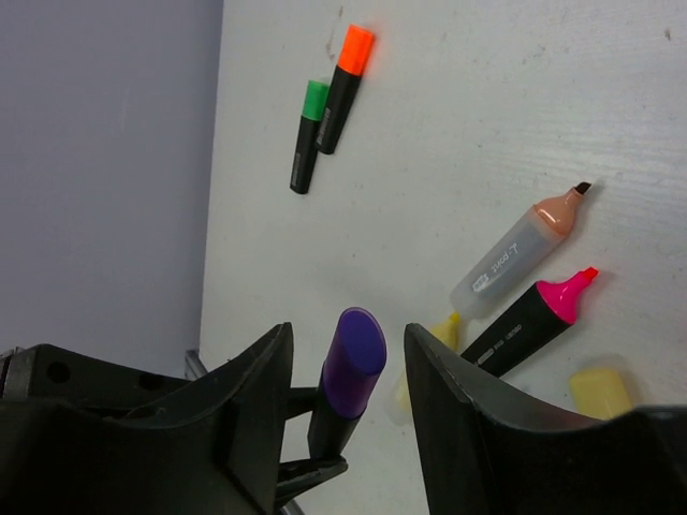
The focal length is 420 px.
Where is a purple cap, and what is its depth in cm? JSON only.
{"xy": [356, 358], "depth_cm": 13.2}
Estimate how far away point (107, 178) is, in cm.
60.8
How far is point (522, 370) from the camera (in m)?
0.239
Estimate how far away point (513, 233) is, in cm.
22.7
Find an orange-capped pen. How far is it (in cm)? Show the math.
Pixel: (354, 56)
Edges: (322, 152), (363, 29)
Apparent span = √((363 - 322)² + (152 - 29)²) = 130 px
True span ≈ 10.3 cm
Distance = focal length · true span / apparent span = 420 · 10.3 / 130 = 33.3 cm
